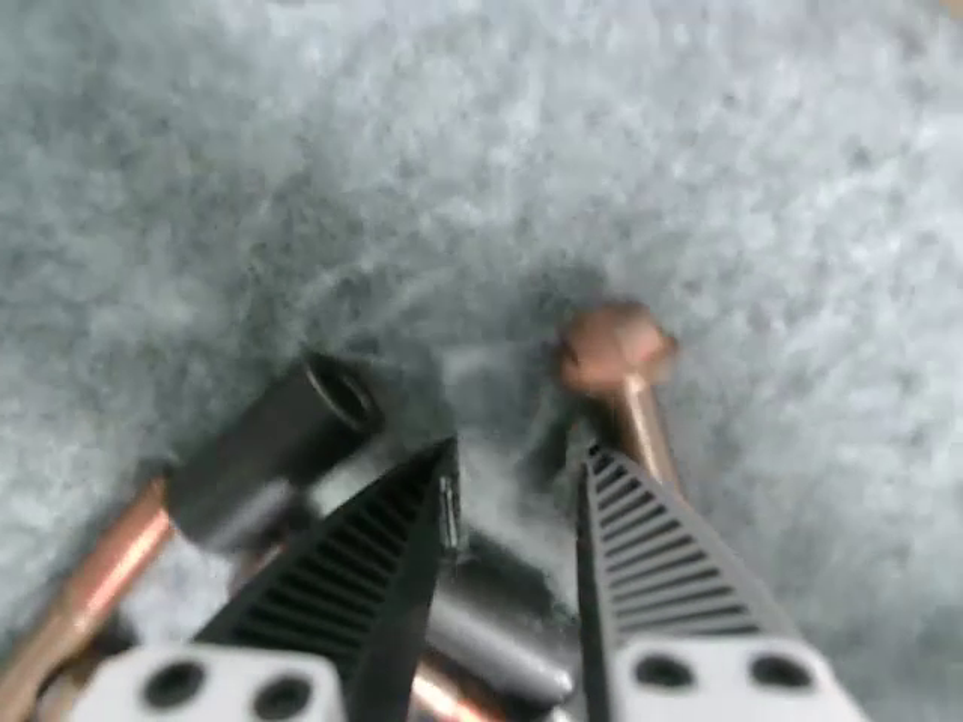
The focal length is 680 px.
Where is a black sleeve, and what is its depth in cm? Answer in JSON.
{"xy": [273, 442], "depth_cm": 10.3}
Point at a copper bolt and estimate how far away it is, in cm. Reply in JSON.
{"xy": [617, 351], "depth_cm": 10.9}
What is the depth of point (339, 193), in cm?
10.7
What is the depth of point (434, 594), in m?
0.115
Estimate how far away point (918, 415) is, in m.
0.120
